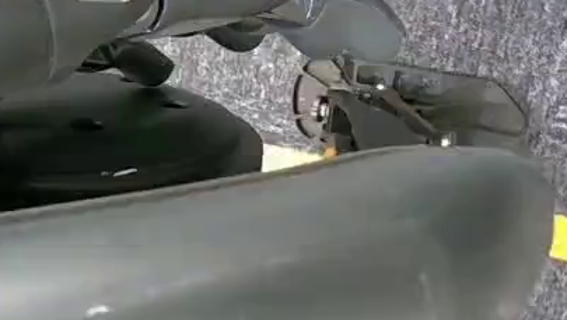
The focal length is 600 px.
How far into the scene is the point at (x=468, y=113), counting from the camera in cm? Use a full sentence.
The camera is separated from the point at (x=468, y=113) by 57.8 cm.
What's farther from the viewpoint: the point at (x=534, y=76) or the point at (x=272, y=108)? Use a full sentence.
Comparing the point at (x=272, y=108) and the point at (x=534, y=76), the more distant object is the point at (x=272, y=108).
In this picture, how far from the camera is the point at (x=293, y=136) in cm? Use a full sentence.
The distance between the lens and the point at (x=293, y=136) is 67.4 cm.
How far is the point at (x=485, y=101) from where the picture was taken in cm? Tell me briefly.
The point at (x=485, y=101) is at a depth of 57.0 cm.
